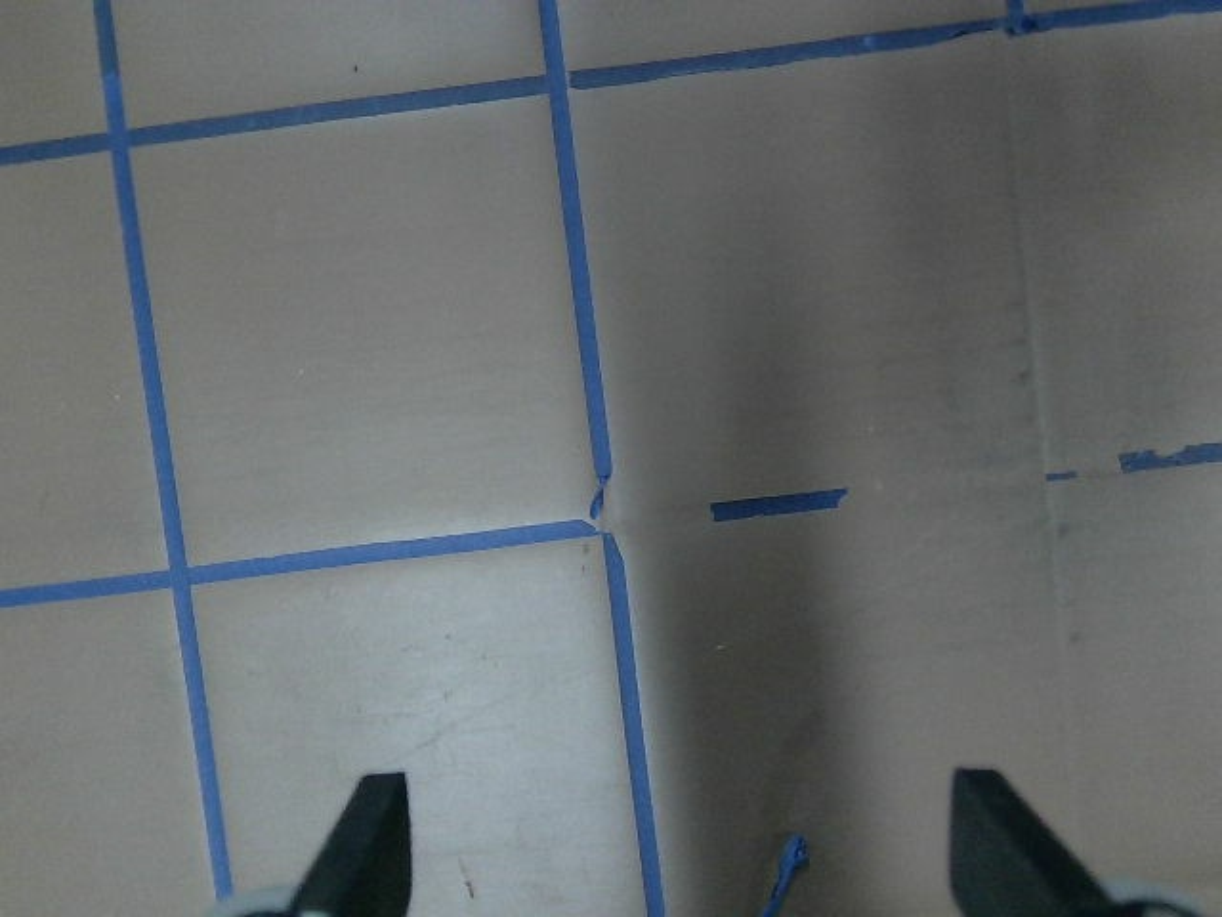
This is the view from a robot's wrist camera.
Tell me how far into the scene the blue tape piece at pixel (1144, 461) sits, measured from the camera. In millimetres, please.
482mm
